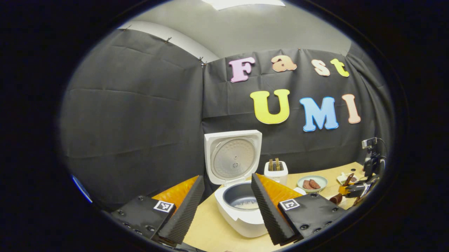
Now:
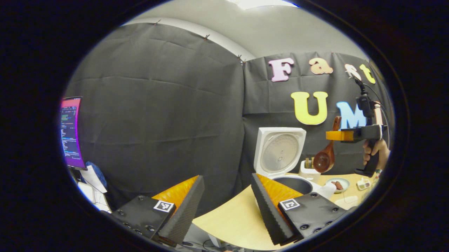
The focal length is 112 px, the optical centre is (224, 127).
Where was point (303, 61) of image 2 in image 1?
[265, 59]
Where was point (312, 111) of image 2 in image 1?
[273, 110]
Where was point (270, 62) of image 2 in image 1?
[230, 63]
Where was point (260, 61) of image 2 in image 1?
[221, 62]
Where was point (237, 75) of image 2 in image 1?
[196, 78]
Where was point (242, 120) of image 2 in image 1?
[201, 125]
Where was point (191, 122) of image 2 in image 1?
[145, 131]
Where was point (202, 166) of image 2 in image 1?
[164, 176]
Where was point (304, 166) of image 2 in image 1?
[268, 168]
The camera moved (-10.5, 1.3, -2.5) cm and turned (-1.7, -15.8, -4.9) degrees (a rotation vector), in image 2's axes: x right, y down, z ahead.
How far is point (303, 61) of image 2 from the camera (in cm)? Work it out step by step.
Match in image 1: (265, 59)
Lens distortion: too large to triangulate
Depth by eye ~ 74.4 cm
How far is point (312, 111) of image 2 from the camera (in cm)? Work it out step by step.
Match in image 1: (273, 110)
Lens distortion: too large to triangulate
Depth by eye ~ 72.2 cm
